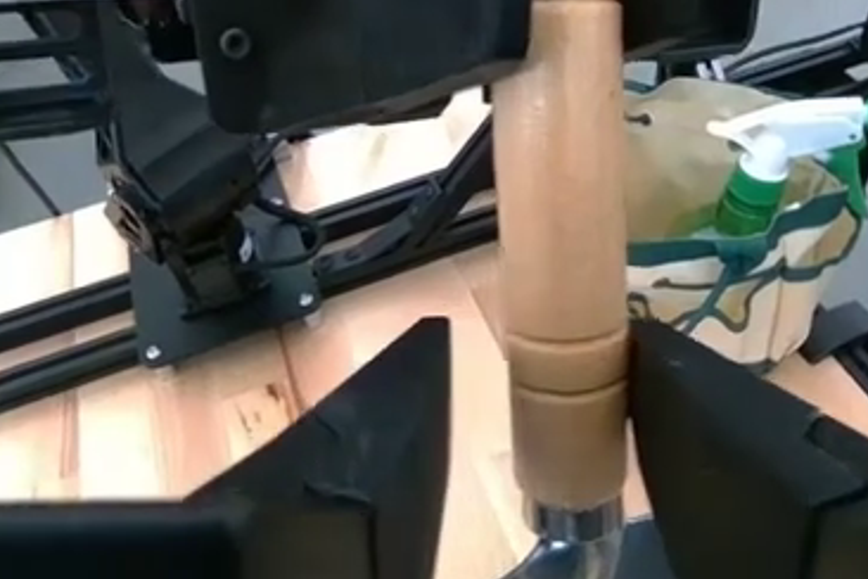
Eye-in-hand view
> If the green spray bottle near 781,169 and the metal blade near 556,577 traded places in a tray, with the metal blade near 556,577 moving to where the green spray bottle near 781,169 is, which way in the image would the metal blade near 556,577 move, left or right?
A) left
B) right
B
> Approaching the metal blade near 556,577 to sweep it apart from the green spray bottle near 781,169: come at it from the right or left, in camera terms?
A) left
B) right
B
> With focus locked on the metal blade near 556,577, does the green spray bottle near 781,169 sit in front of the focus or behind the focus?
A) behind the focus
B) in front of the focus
A
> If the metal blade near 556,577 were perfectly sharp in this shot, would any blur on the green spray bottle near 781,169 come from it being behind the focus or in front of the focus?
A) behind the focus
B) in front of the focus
A
